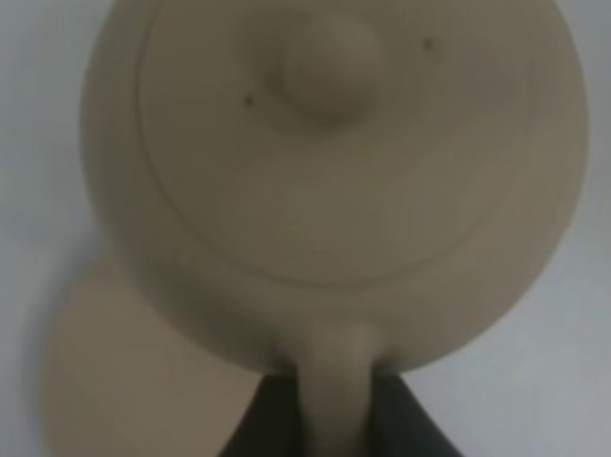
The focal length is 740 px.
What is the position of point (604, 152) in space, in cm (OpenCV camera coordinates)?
(10.0, -2.6, 25.1)

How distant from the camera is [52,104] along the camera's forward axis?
0.259 m

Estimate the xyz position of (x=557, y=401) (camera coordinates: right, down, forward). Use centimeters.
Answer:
(8.7, 6.0, 26.1)

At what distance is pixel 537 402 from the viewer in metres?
0.262

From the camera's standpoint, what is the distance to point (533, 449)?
0.865 feet

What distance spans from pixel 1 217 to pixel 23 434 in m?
0.078

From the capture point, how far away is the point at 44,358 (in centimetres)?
26.5

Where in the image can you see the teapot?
[334,134]

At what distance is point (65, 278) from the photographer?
0.265 metres

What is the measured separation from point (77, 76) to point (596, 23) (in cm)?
17.6

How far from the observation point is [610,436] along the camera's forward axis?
261 mm

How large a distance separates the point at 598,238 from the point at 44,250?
0.191 m

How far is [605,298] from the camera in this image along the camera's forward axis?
0.841ft

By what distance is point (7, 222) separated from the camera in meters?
0.265

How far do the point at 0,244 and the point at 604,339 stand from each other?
21.2 cm
